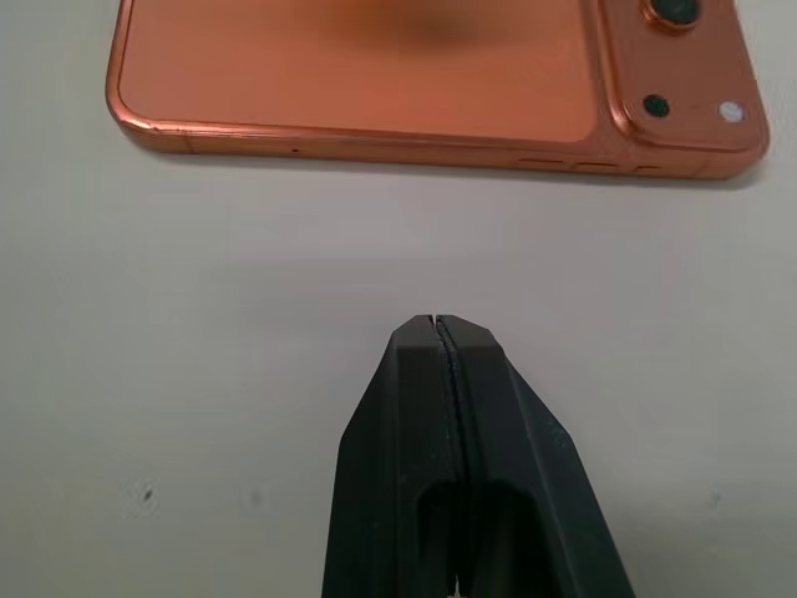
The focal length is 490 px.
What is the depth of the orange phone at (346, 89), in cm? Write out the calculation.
Physical size ≈ 16.3 cm
Edges: (107, 89), (757, 89)
Apparent size = 757 - 107 = 650 px
Distance = focal length * physical size / apparent size = 490 * 16.3 / 650 = 12.3 cm
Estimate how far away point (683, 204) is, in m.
0.127
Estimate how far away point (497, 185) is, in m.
0.121
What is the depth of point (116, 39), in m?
0.115
